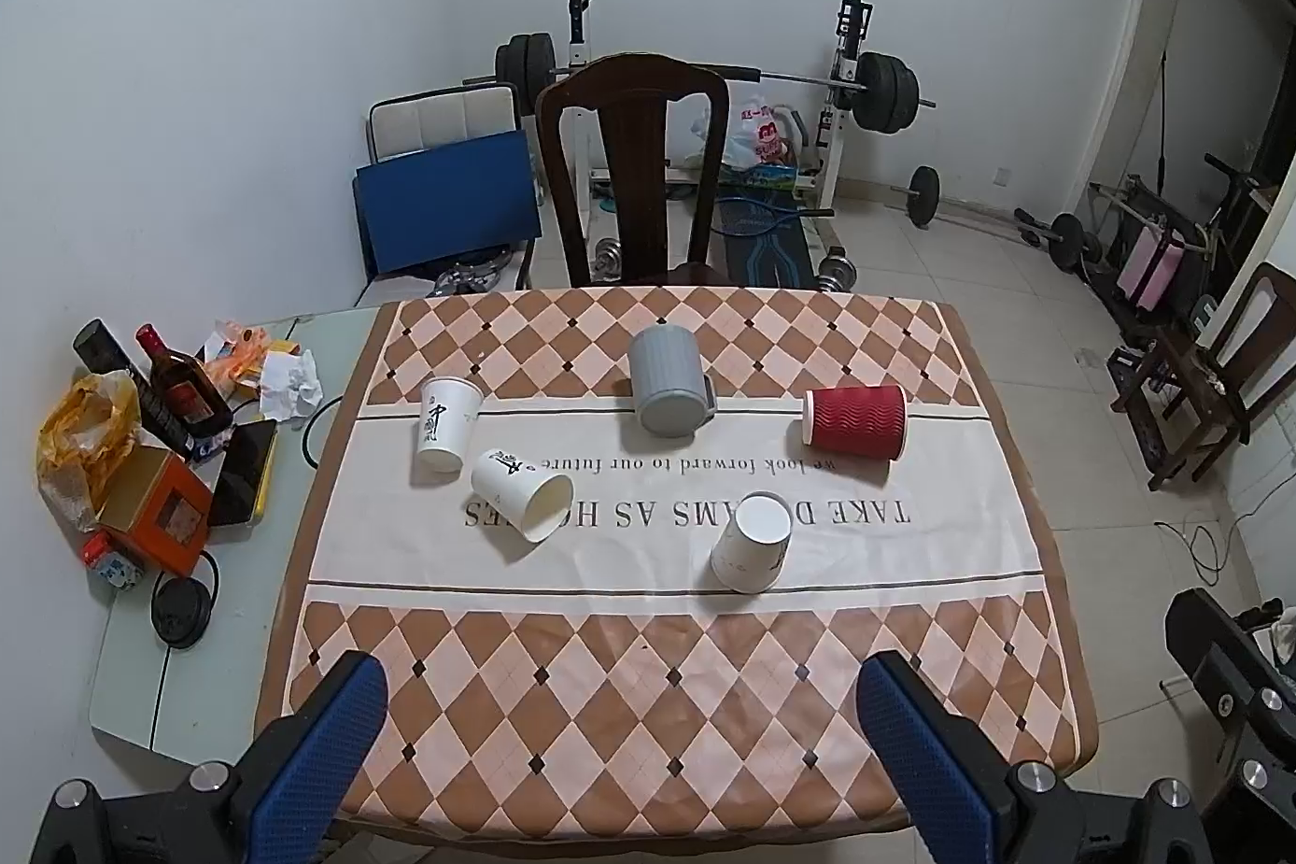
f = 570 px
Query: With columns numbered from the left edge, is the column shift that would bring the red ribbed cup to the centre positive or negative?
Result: negative
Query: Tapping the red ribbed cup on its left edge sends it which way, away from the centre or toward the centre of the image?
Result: away from the centre
